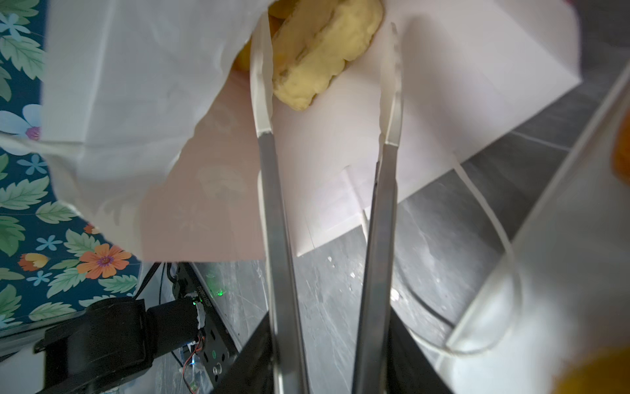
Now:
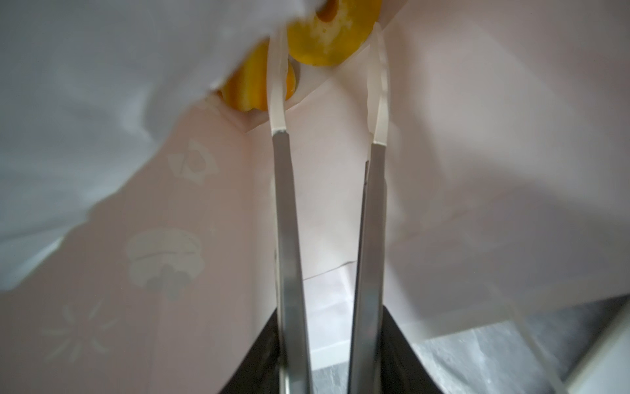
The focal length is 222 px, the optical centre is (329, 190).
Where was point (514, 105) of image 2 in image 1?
[452, 16]
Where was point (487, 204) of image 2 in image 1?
[433, 118]
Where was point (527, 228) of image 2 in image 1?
[469, 134]
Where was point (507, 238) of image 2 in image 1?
[452, 147]
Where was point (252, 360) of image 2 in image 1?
on the gripper
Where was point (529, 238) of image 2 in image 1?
[471, 144]
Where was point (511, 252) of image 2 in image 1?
[455, 160]
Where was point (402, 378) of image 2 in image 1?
on the gripper
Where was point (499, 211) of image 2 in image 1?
[443, 123]
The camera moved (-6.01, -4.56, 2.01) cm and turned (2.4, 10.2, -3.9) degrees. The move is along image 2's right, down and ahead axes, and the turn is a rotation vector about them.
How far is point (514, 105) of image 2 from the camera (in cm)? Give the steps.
Same point in image 1: (452, 16)
Lens distortion: small, but non-square pixels can throw off triangulation
Depth ≈ 14.5 cm
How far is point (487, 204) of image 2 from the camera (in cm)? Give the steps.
Same point in image 1: (433, 118)
Lens distortion: small
With the camera's turn undone = (433, 118) rotated by (-2.4, -10.2, 3.9) degrees = (391, 138)
Shift in x = 391 - 487 = -96 px
Pixels from centre = 391 - 329 = 62 px
Depth = (focal length × move right - pixels from centre × move ahead) / shift = (222 × (-6.01) - 62 × 2.01) / (-96) = (-1334.22 - 124.62) / (-96) = -1458.84 / (-96) = 15.2 cm
